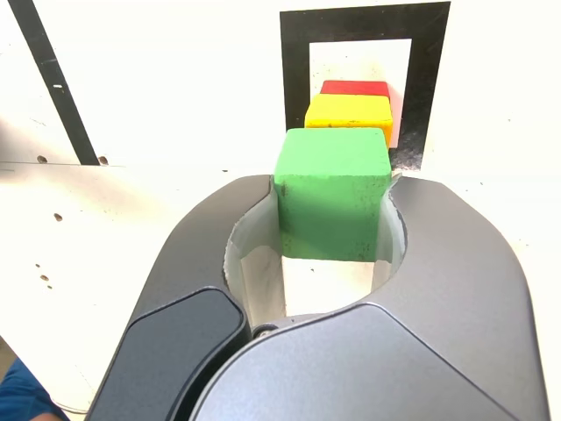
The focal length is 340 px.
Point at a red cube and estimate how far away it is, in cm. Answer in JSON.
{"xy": [354, 88], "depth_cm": 21.2}
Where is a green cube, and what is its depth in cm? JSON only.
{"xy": [332, 192], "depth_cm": 10.8}
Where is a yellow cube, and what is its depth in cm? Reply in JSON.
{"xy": [348, 110], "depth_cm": 16.5}
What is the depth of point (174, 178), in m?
0.294
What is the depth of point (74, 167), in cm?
30.9
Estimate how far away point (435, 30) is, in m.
0.198
